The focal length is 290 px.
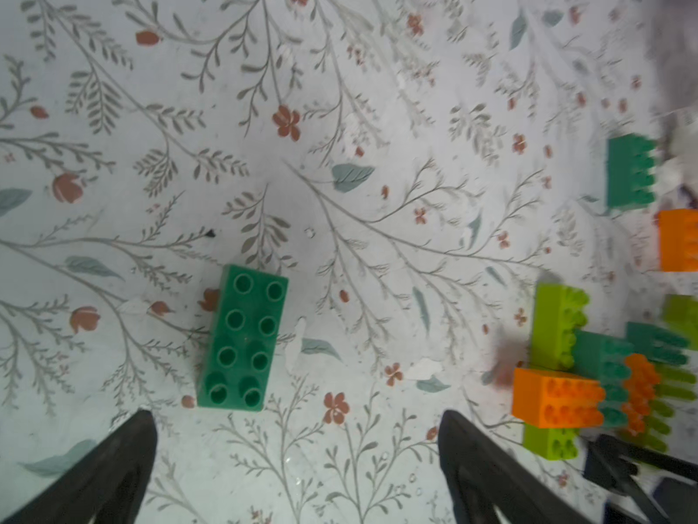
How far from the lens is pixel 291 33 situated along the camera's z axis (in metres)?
0.17

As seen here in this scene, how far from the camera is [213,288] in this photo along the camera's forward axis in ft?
0.47

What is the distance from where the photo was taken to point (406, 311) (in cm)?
20.3

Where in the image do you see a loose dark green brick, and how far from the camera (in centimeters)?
(244,338), 13.0 centimeters

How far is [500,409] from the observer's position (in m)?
0.24

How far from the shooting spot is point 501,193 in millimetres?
251

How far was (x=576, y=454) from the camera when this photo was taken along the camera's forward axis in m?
0.24

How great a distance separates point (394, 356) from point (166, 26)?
8.49 inches

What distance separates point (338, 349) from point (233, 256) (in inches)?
3.20

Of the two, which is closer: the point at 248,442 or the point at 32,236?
the point at 32,236

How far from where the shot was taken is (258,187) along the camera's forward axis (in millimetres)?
155

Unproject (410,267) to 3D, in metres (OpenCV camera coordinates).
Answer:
(0.039, 0.003, 0.206)

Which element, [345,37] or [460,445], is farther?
[345,37]

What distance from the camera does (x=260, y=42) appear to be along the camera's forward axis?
157 millimetres

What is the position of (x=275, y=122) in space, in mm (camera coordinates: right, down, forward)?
(-42, -74, 160)

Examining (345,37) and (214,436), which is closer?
(214,436)

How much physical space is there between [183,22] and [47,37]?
0.06 meters

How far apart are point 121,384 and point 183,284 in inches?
1.98
